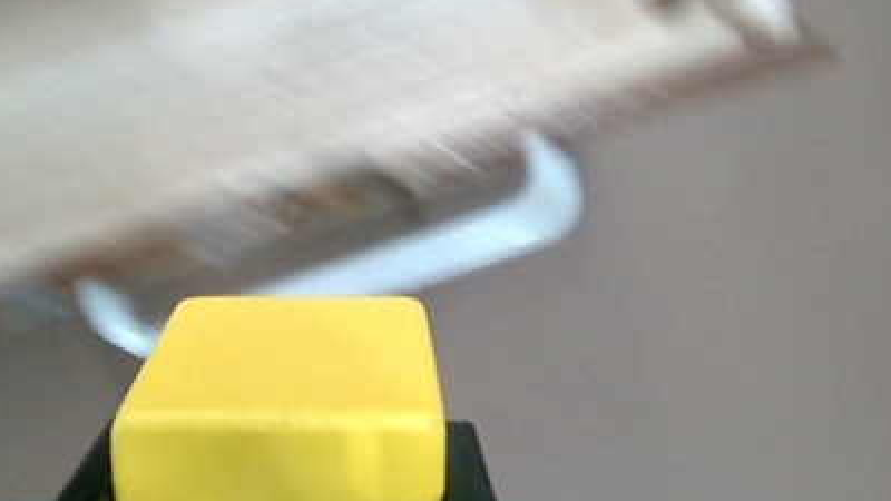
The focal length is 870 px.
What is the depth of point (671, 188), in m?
0.46
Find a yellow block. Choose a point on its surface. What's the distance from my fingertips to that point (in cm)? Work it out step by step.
Where the fingertips would meet: pixel (296, 468), depth ~ 16.4 cm
Yellow block: pixel (281, 424), depth ~ 13.0 cm
Ahead = object depth - fingertip depth = 13.0 - 16.4 = -3.4 cm
Right of the fingertips ~ 0.0 cm
Down from the fingertips ~ -1.9 cm
Distance = sqrt(ahead**2 + right**2 + down**2) = sqrt((-3.4)**2 + 0.0**2 + (-1.9)**2) = 3.9 cm
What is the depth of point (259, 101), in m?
0.32
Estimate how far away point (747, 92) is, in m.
0.46
